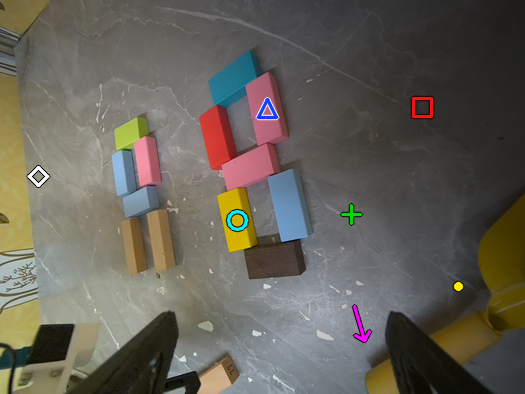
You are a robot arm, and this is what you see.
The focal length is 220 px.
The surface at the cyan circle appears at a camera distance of 24 centimetres.
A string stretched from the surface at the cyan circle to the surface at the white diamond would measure 56 centimetres.
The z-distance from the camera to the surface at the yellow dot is 15 centimetres.
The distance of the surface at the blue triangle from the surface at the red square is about 13 centimetres.
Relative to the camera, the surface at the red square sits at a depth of 16 centimetres.
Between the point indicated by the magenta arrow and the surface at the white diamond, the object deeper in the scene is the surface at the white diamond.
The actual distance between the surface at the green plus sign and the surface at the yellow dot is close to 9 centimetres.
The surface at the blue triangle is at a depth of 21 centimetres.
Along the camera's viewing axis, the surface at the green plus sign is 19 centimetres out.
